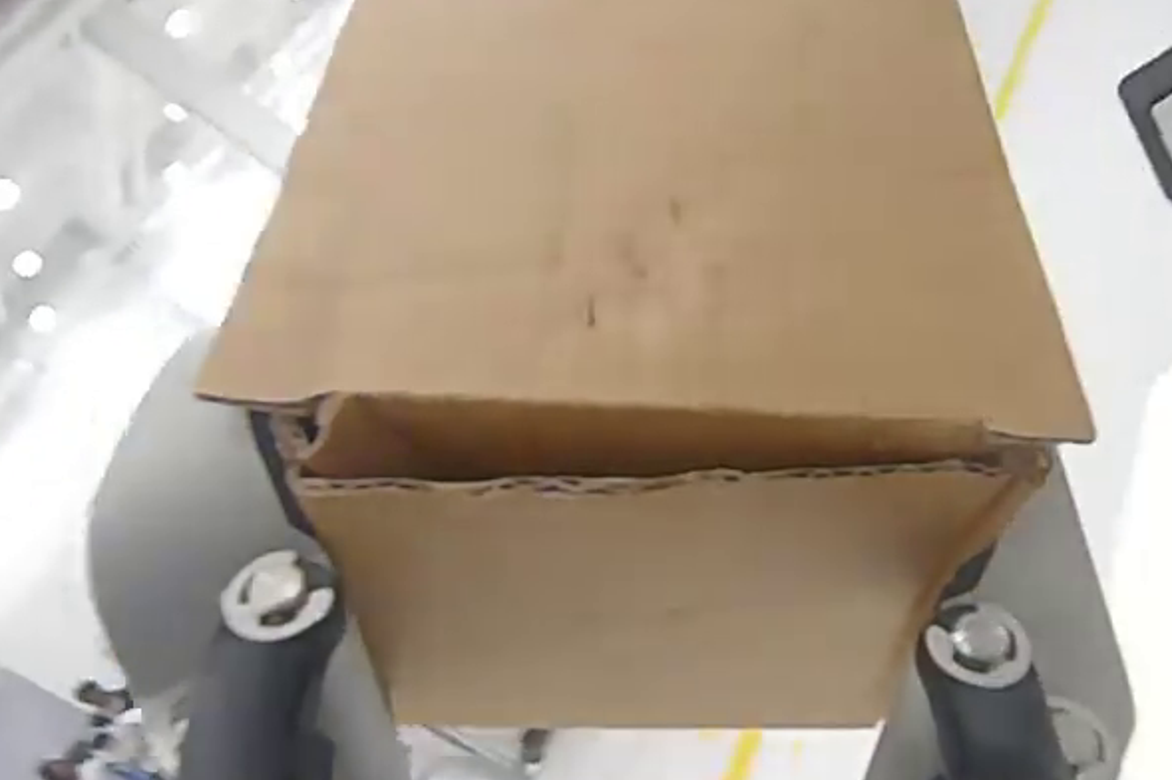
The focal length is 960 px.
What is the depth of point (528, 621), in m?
0.112
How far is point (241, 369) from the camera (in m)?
0.092
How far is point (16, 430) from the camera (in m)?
6.336
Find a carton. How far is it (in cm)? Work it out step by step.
Pixel: (647, 337)
Edge pixels: (218, 335), (1069, 345)
Size in pixels = sqrt((1069 - 218)**2 + (345 - 335)**2) = 851 px
Actual size ~ 8.5 cm
Distance = focal length * actual size / size in pixels = 960 * 8.5 / 851 = 9.6 cm
